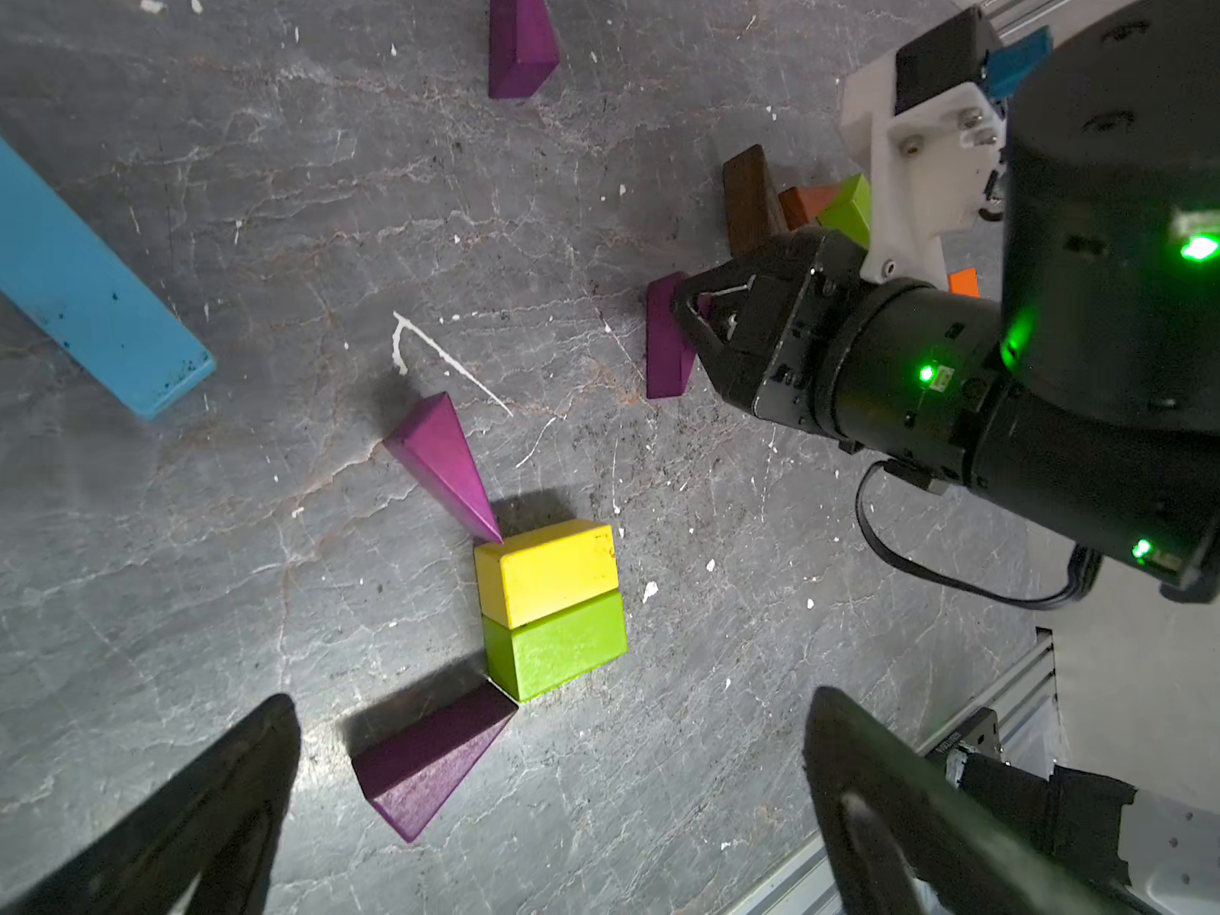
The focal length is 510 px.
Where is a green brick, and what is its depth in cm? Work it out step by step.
Position in the image: (541, 653)
Edges: (488, 662), (626, 634)
Size in pixels = sqrt((626 - 488)**2 + (662 - 634)**2) = 141 px
Actual size ~ 6.5 cm
Depth = focal length * actual size / size in pixels = 510 * 6.5 / 141 = 23.5 cm
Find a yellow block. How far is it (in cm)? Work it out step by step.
Position in the image: (551, 566)
Edges: (479, 591), (614, 554)
Size in pixels = sqrt((614 - 479)**2 + (591 - 554)**2) = 140 px
Actual size ~ 6.4 cm
Depth = focal length * actual size / size in pixels = 510 * 6.4 / 140 = 23.3 cm
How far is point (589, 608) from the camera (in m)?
0.23
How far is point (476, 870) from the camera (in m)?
0.23
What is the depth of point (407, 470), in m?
0.22
